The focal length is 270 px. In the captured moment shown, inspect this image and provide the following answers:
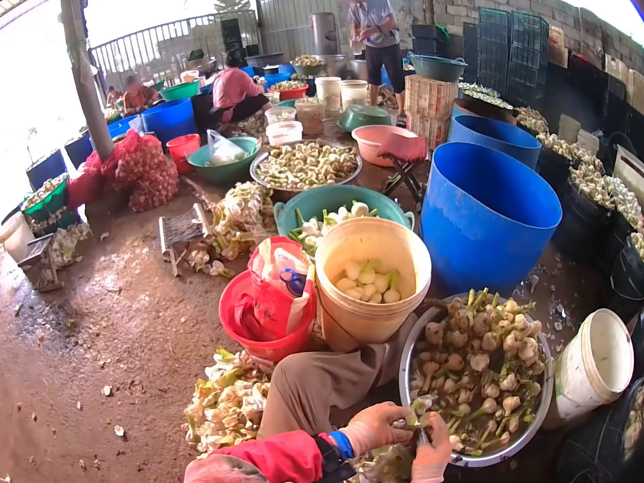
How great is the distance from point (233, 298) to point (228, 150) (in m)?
1.323

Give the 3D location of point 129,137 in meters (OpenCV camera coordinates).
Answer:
(-1.199, -0.663, 1.300)

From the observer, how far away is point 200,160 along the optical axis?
182.1cm

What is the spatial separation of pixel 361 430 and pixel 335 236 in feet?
1.753

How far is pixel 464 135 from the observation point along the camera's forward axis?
1.177 m

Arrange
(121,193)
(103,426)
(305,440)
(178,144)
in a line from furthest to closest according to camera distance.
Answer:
(178,144) → (121,193) → (103,426) → (305,440)

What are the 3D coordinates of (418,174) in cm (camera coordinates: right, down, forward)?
(70.8, -47.4, 183.7)

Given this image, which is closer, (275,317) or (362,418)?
(362,418)

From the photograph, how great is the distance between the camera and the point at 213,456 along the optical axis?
9.87 inches

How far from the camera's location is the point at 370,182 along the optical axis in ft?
6.118

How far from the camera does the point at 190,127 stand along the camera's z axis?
244.7 cm

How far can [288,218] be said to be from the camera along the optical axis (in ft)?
3.847

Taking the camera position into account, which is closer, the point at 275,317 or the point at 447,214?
the point at 275,317

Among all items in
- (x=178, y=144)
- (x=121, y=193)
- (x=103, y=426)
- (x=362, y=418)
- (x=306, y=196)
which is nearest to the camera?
(x=362, y=418)

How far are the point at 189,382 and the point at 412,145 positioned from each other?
1475 millimetres

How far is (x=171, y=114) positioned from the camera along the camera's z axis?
2176mm

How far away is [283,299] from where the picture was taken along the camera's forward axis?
1.995ft

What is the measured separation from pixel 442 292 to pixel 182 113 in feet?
8.936

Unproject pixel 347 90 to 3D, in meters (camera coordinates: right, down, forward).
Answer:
(0.321, -1.602, 2.570)

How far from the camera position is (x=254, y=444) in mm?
317

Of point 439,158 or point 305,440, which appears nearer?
point 305,440

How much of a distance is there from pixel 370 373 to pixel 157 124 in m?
2.766

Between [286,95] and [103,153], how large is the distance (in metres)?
2.309
